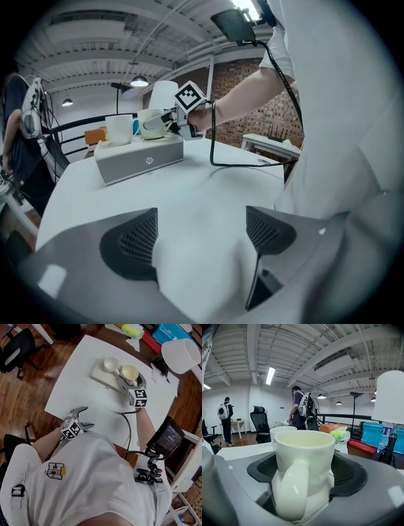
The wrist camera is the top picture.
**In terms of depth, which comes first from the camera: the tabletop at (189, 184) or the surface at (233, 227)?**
surface at (233, 227)

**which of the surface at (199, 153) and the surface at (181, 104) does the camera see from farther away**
surface at (199, 153)

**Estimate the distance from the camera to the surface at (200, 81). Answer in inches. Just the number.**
94.0

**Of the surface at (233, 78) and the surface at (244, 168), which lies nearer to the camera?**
surface at (244, 168)

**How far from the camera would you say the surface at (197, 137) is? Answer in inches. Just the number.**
11.6

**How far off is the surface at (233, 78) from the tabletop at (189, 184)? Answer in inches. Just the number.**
107.0

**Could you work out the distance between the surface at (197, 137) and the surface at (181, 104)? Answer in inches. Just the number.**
4.3

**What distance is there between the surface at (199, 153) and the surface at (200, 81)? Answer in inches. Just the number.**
122.0

